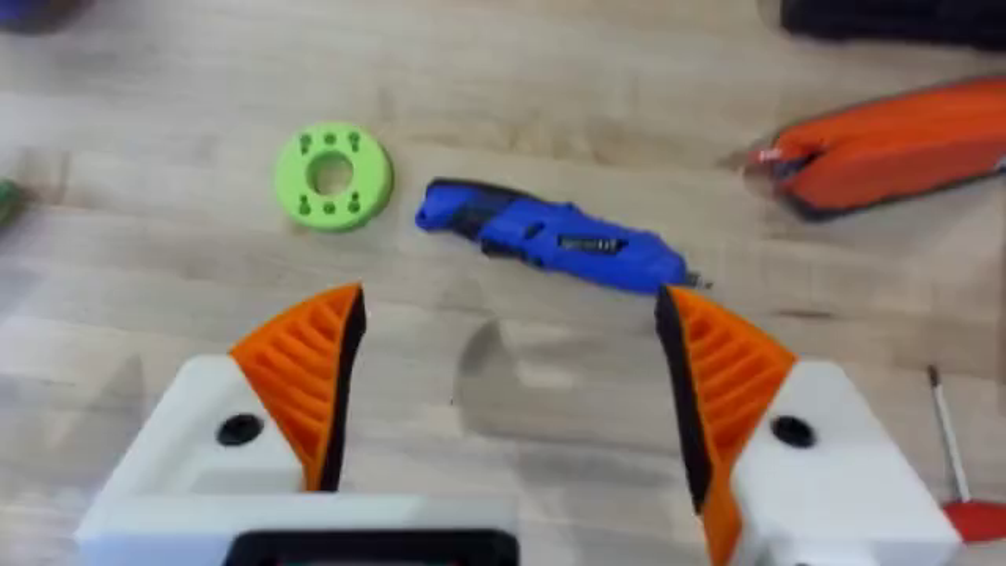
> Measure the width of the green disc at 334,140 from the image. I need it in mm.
91mm
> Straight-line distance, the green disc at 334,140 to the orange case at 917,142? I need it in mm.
418mm
